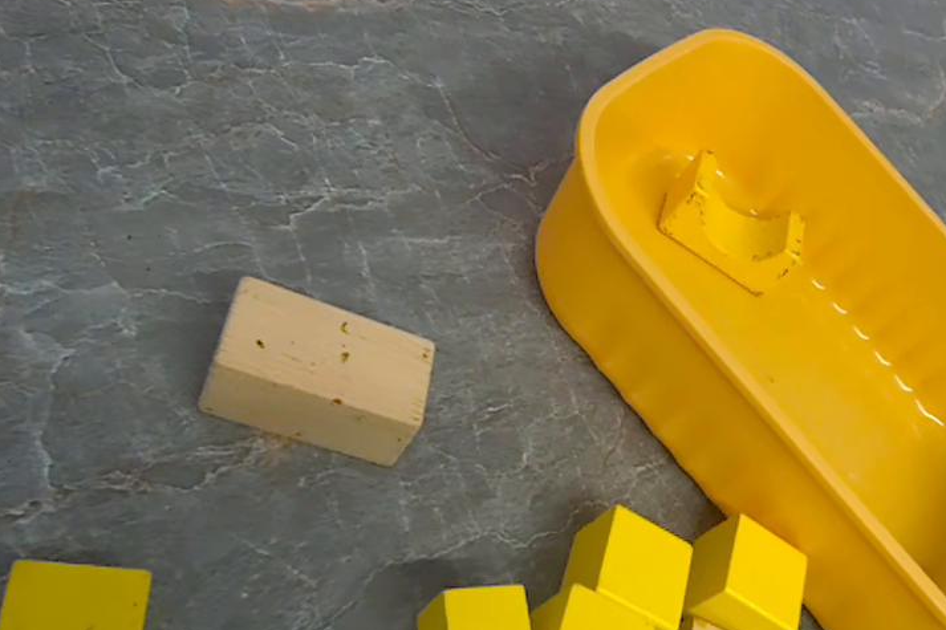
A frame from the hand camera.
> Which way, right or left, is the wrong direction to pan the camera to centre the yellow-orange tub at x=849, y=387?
left
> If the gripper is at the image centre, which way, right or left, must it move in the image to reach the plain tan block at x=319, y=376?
left
